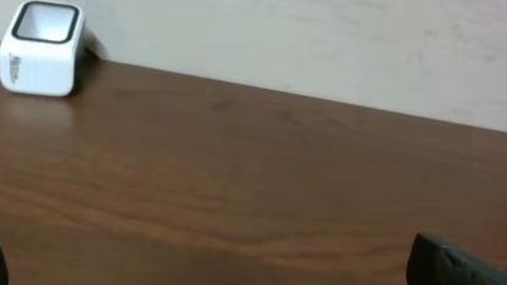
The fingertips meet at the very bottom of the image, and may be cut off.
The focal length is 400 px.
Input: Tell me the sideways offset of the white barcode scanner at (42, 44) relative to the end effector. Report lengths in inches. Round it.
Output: 7 inches left or so.
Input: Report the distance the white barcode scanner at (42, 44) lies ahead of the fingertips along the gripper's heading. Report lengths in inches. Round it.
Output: 15 inches along the approach axis.
